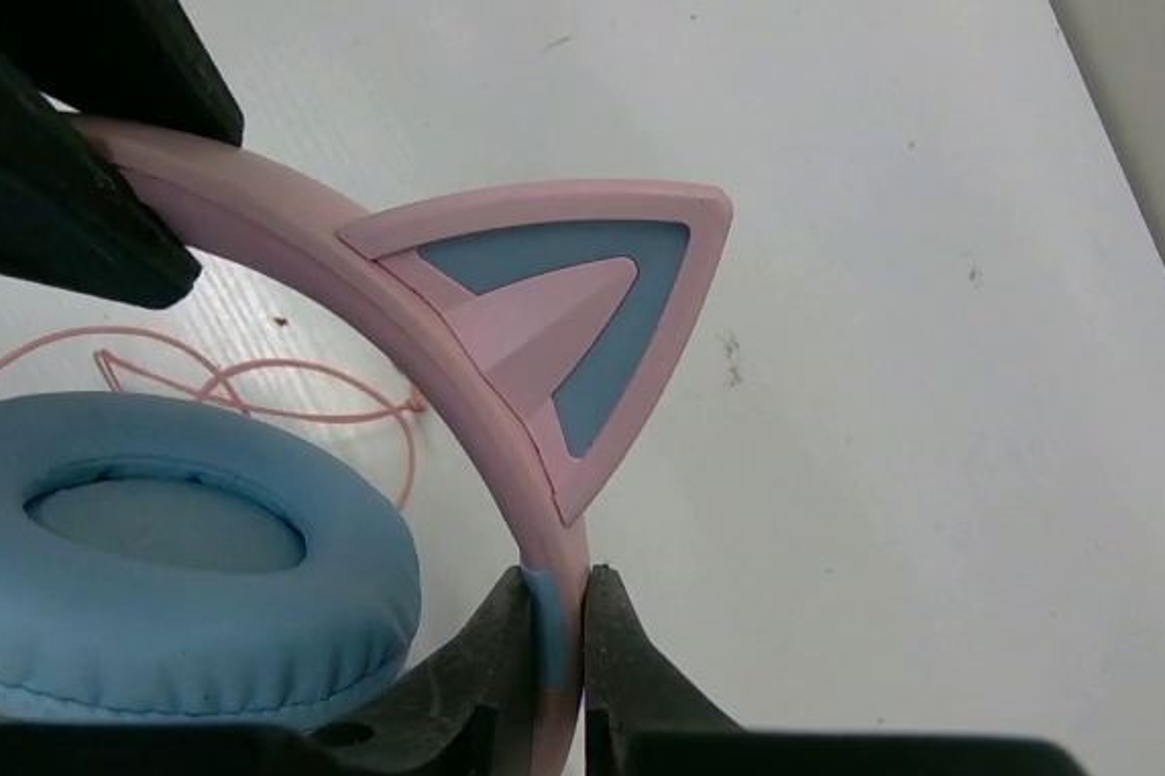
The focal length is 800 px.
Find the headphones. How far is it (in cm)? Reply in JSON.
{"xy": [143, 559], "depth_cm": 12.9}
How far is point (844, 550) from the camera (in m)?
0.42
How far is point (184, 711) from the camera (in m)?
0.11
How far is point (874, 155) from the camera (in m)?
0.44
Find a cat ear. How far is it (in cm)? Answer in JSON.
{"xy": [569, 284], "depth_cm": 11.3}
